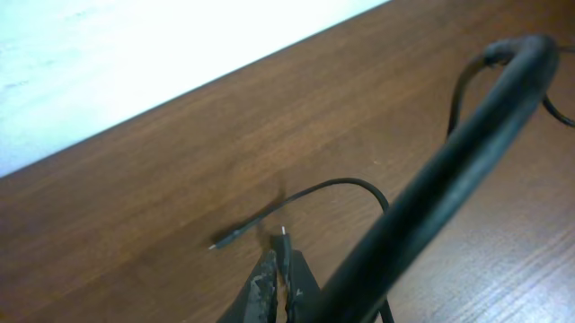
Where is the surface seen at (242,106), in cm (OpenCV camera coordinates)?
(-5.9, -7.2, 37.6)

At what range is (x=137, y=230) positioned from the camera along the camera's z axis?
12.39 inches

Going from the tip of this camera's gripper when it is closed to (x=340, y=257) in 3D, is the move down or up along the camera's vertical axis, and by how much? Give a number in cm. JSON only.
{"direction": "down", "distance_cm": 7.2}

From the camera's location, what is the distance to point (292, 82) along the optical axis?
394 millimetres

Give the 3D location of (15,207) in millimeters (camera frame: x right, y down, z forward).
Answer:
(-293, 49, 311)

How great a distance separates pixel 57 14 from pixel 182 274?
0.252m

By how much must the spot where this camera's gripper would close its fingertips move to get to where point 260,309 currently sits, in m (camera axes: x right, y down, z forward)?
(-0.005, -0.004, -0.036)

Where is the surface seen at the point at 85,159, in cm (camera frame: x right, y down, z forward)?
(-23.4, -0.3, 33.5)

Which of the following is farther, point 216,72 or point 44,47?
point 216,72

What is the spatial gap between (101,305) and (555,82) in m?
0.663

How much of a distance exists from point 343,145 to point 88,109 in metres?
0.292

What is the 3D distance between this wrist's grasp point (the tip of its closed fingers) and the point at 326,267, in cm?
24.2

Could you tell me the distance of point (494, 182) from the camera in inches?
14.59

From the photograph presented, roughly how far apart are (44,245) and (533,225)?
560 mm

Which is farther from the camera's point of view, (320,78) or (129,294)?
(320,78)

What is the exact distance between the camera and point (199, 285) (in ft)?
0.992

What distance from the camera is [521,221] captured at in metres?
0.356

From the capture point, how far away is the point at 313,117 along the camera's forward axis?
0.380 metres

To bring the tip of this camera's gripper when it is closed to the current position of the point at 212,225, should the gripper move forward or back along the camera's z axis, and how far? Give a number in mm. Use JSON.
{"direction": "forward", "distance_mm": 228}

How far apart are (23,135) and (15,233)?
104mm

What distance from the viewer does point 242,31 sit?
338 millimetres

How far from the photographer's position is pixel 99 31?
24.3cm

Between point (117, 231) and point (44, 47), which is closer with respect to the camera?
point (44, 47)

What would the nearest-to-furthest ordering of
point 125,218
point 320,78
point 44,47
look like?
1. point 44,47
2. point 125,218
3. point 320,78

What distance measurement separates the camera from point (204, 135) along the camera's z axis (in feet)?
1.174

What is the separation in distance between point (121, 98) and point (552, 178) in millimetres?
544

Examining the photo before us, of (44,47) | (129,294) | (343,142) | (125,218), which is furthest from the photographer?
(343,142)
